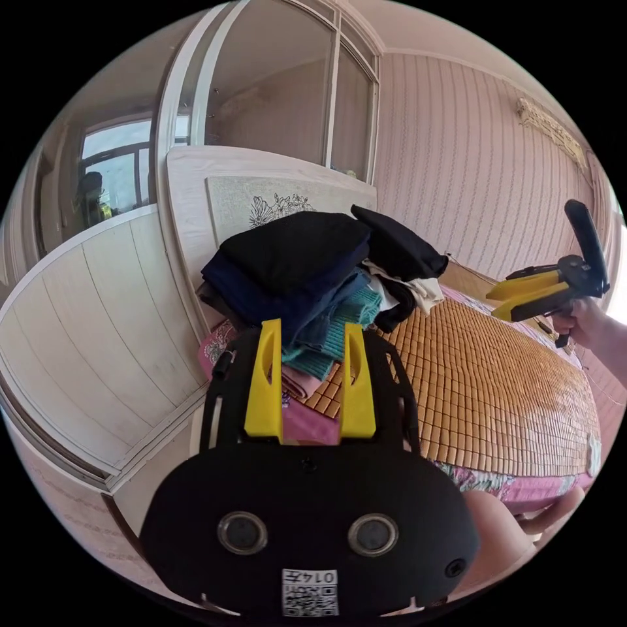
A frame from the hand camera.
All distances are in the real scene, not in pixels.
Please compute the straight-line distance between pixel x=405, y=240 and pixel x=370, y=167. Approximately 70 inches
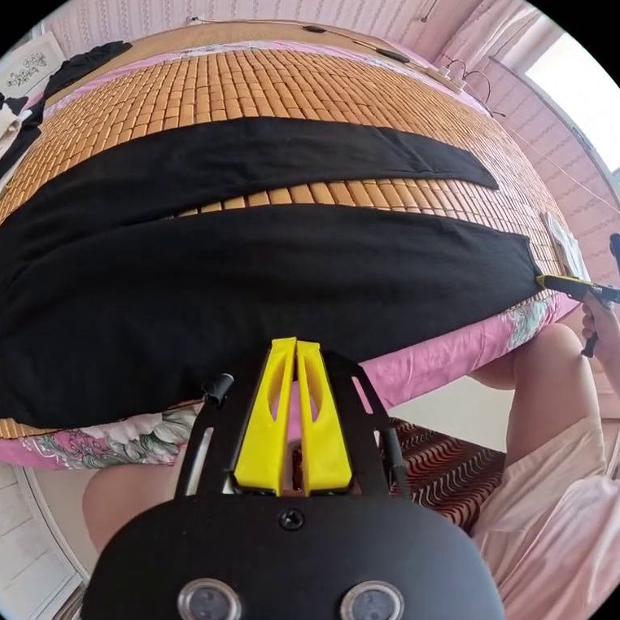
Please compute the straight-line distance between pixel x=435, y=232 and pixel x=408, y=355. Approximately 7 inches
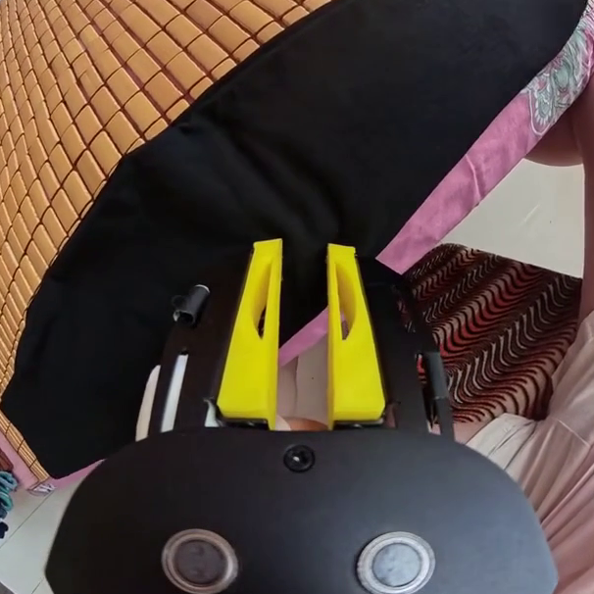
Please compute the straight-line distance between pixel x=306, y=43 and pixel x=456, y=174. Approximately 6 inches
